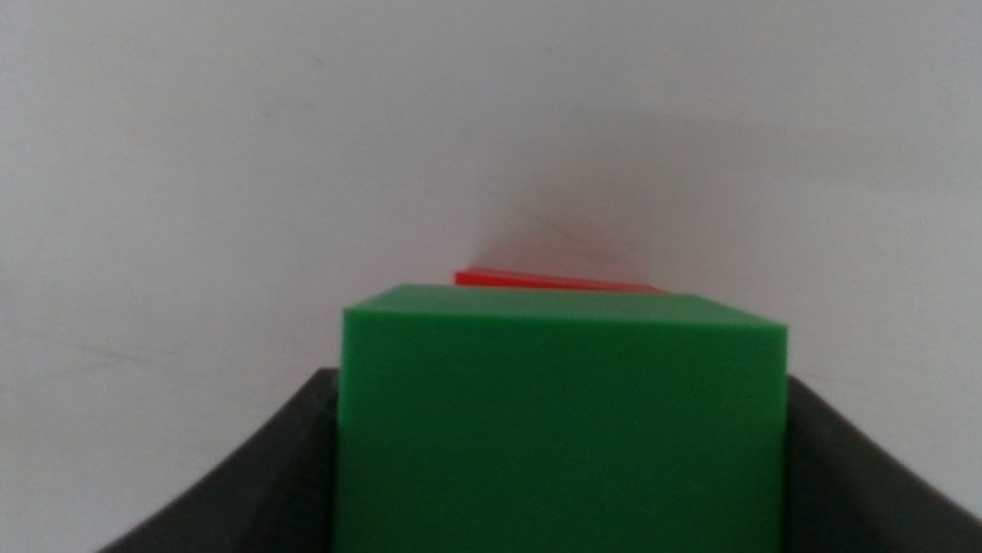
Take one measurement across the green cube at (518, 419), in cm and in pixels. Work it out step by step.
Real span ≈ 5.3 cm
Edges: (339, 419), (783, 419)
Span in the image = 783 - 339 = 444 px
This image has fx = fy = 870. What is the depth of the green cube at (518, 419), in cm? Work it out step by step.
Depth = focal length × real span / span in the image = 870 × 5.3 / 444 = 10.4 cm
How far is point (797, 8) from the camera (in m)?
0.23
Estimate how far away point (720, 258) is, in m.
0.23
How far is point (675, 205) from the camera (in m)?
0.23
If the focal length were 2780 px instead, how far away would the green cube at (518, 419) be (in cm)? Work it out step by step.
Depth = focal length × real span / span in the image = 2780 × 5.3 / 444 = 33.2 cm
